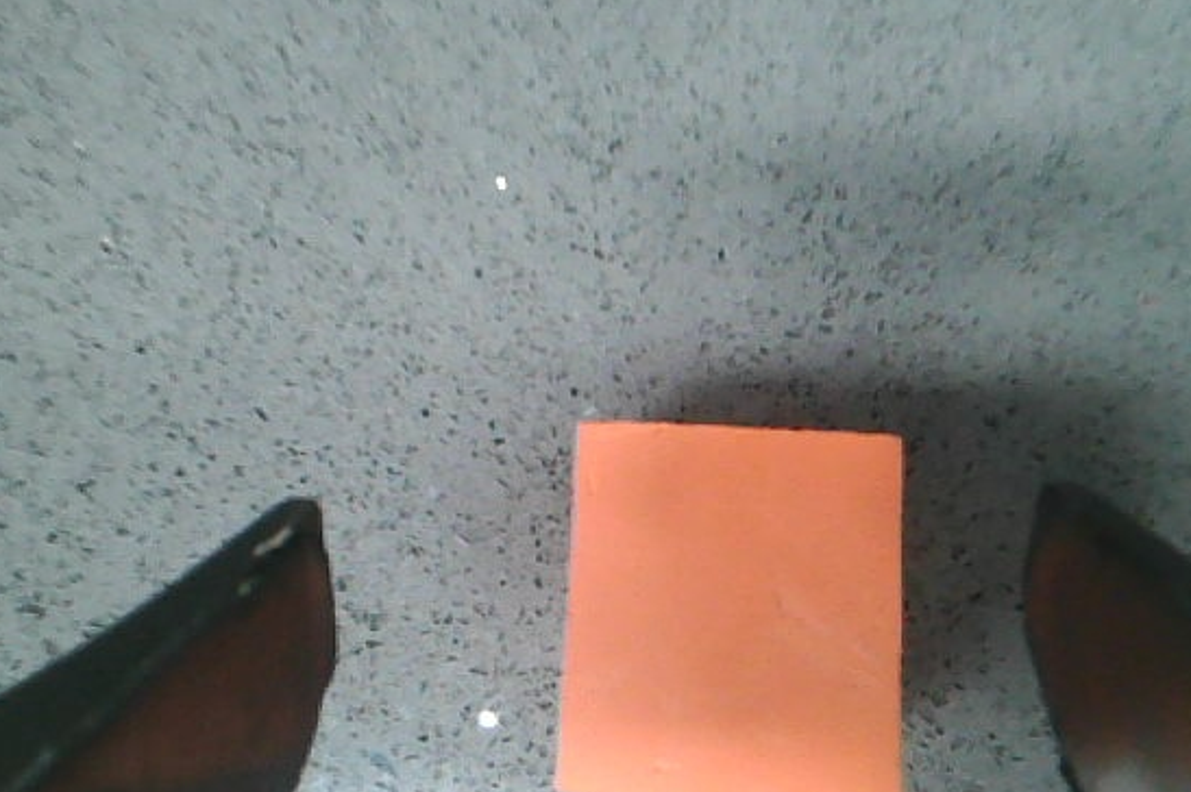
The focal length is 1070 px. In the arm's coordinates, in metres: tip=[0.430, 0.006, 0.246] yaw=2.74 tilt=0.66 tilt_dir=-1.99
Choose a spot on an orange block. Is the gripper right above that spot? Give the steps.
Orange block: pixel (734, 664)
Going straight down, the gripper lands at: (696, 587)
Gap right in the image ≈ 0.006 m
Gap up in the image ≈ -0.012 m
Image right, in the arm's axes = (cos(yaw), sin(yaw)) = (cos(2.74), sin(2.74)) = (-0.920, 0.391)
Image up, in the arm's axes = (-sin(yaw), cos(yaw)) = (-0.391, -0.920)
Move = gap right · image right + gap up · image up = 0.006 · (-0.920, 0.391) + (-0.012) · (-0.391, -0.920) = (-0.001, 0.013) m
Goal = tip + move = (0.430, 0.006) + (-0.001, 0.013) = (0.429, 0.019) m
Length of the move = √((-0.001)² + 0.013²) = 0.013 m
Lined up (within 0.02 m)? 0.013 < 0.02, so yes
